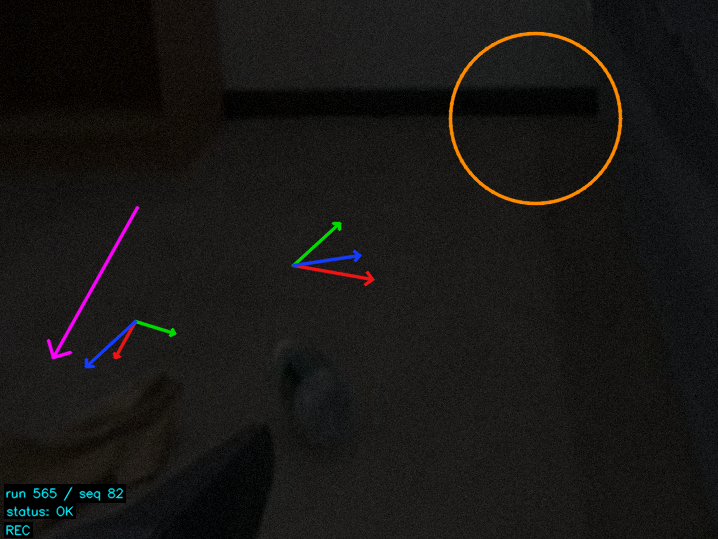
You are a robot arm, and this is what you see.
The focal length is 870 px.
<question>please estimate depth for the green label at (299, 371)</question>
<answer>Looks like 0.91 m.</answer>
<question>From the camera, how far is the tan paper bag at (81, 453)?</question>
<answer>The tan paper bag at (81, 453) sits about 0.88 m away.</answer>
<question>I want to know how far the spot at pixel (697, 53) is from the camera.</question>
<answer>That's 0.74 m.</answer>
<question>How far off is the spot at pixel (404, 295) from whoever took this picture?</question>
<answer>I'd estimate 1.20 m.</answer>
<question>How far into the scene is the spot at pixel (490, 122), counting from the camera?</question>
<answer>The depth is 1.87 m.</answer>
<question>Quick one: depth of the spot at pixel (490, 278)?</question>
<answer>That's 1.22 m.</answer>
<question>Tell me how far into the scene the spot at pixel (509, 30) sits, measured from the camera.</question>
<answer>1.86 m or so.</answer>
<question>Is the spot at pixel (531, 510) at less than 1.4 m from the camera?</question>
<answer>yes</answer>
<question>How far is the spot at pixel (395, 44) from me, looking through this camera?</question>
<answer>That's 1.90 m.</answer>
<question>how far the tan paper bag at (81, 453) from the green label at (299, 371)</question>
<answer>roughly 0.21 m</answer>
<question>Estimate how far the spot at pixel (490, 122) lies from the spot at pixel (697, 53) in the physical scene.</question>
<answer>It's about 1.13 m.</answer>
